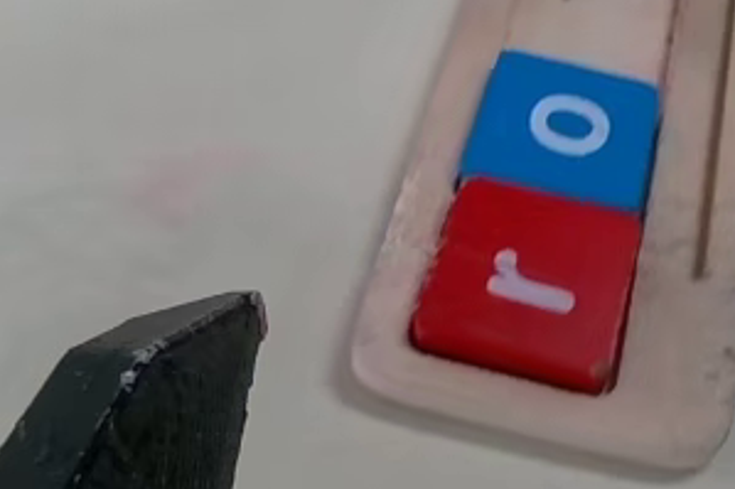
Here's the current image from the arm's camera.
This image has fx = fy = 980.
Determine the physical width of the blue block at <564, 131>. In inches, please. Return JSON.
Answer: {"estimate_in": 1.2}
